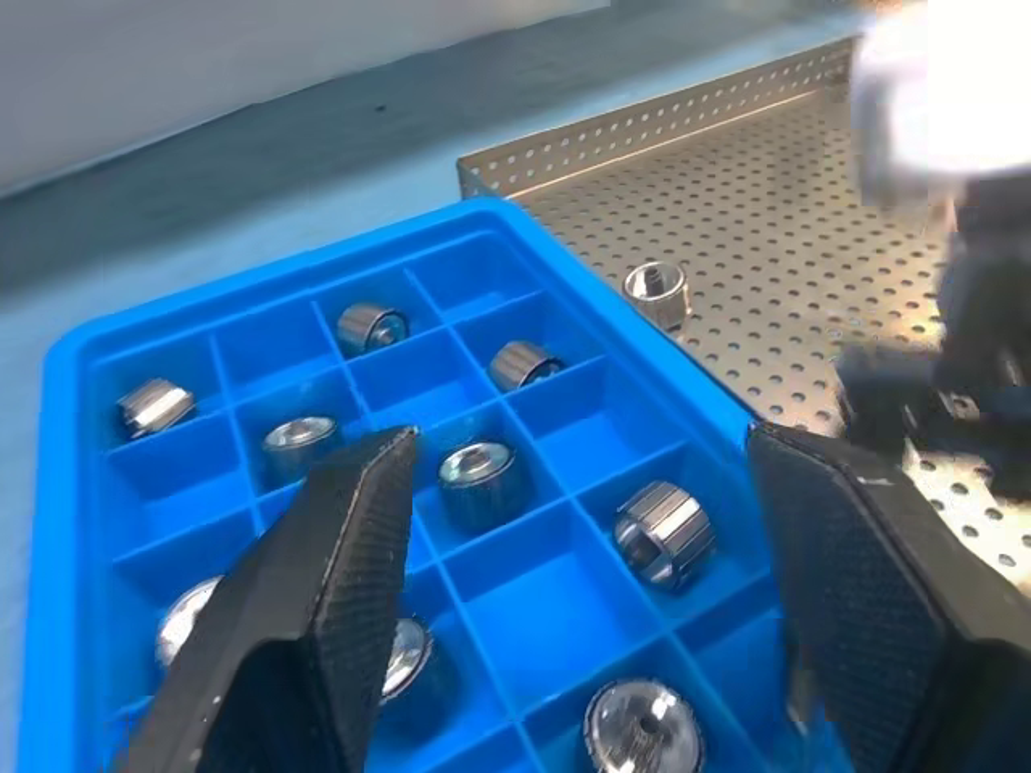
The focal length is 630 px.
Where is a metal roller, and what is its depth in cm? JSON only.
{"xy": [664, 532], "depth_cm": 21.0}
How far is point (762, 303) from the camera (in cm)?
35.2
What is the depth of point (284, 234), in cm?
45.9
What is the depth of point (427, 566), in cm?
21.3
